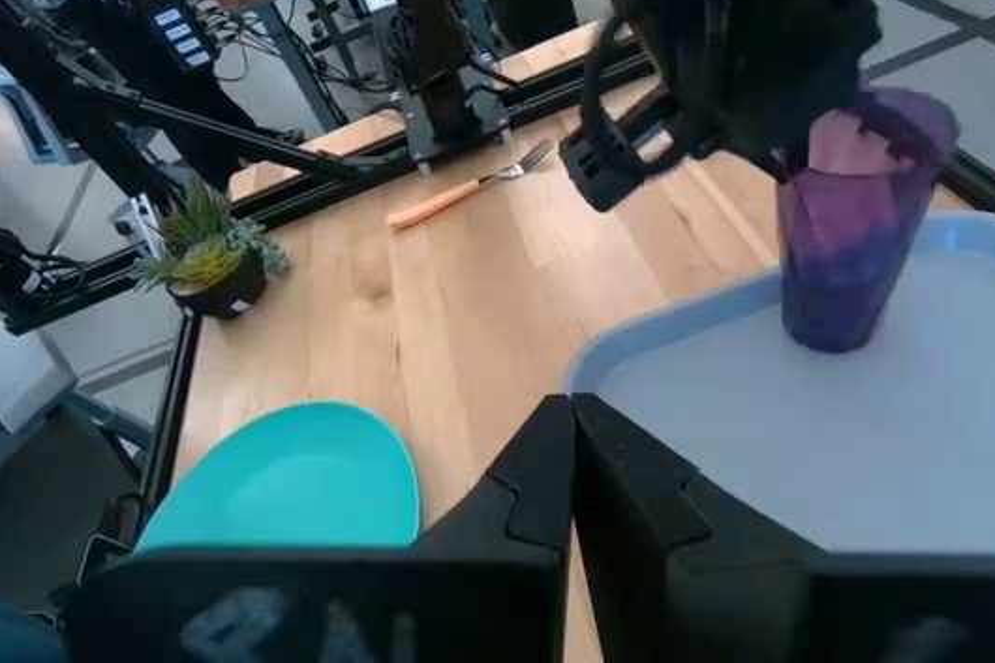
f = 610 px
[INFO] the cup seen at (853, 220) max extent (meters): 0.179
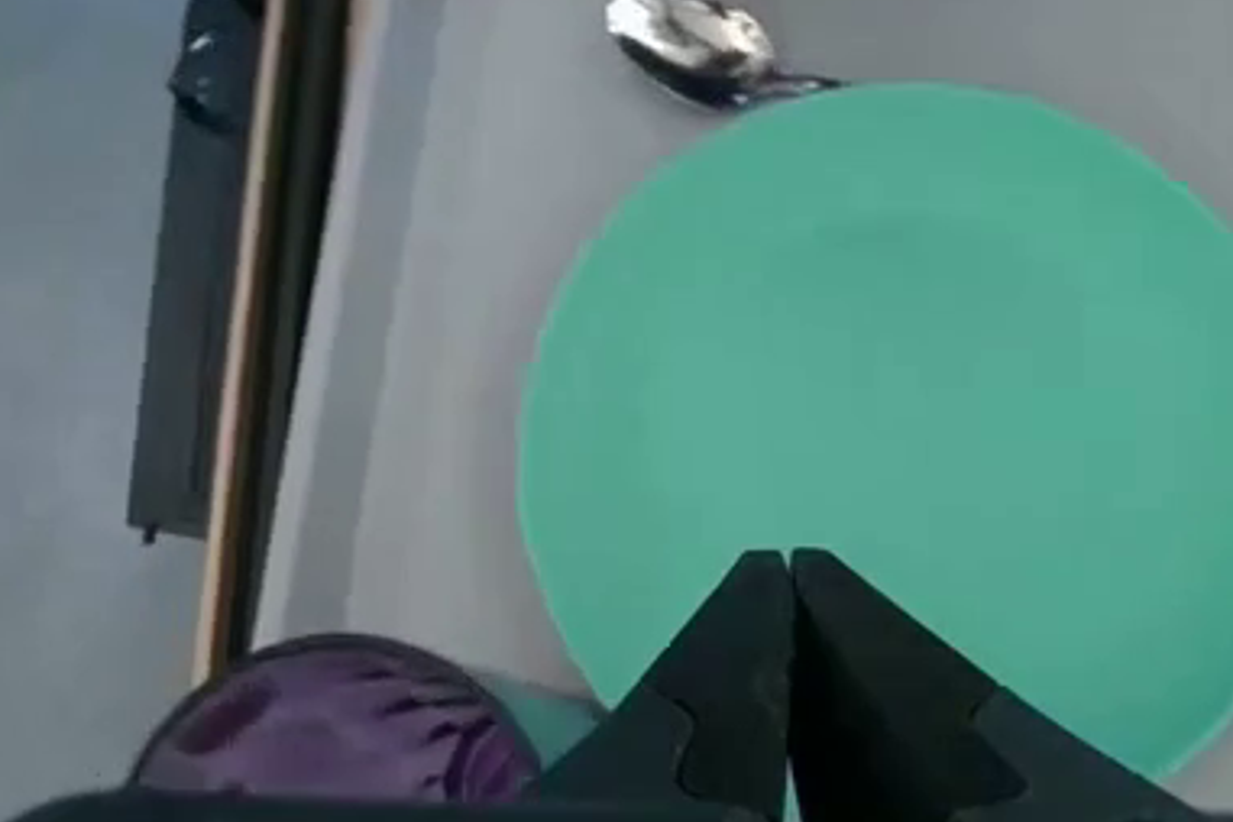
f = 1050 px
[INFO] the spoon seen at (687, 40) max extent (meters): 0.082
